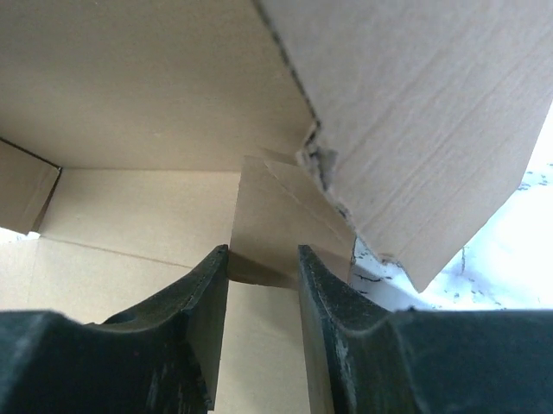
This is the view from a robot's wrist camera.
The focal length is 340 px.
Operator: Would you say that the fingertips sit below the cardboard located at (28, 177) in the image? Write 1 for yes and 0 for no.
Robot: 1
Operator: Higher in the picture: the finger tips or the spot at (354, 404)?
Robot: the finger tips
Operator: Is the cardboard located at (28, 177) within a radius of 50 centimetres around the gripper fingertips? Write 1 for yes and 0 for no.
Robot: 1
